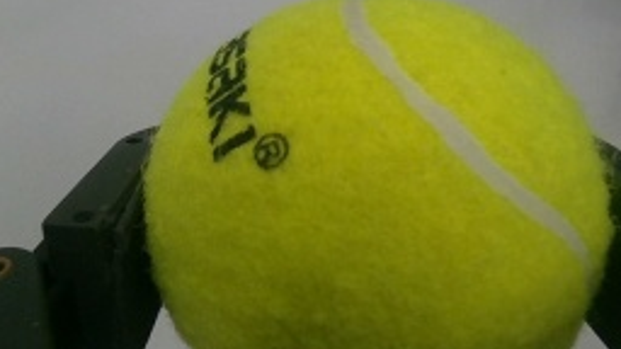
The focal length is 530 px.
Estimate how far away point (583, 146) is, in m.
0.055
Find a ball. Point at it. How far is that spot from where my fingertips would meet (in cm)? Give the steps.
Where the fingertips would meet: pixel (348, 162), depth ~ 11.2 cm
Ball: pixel (377, 182), depth ~ 4.5 cm
Ahead = object depth - fingertip depth = 4.5 - 11.2 = -6.7 cm
Right of the fingertips ~ -0.3 cm
Down from the fingertips ~ 0.1 cm
Distance = sqrt(ahead**2 + right**2 + down**2) = sqrt((-6.7)**2 + (-0.3)**2 + 0.1**2) = 6.7 cm
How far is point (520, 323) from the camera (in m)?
0.048
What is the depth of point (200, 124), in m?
0.054
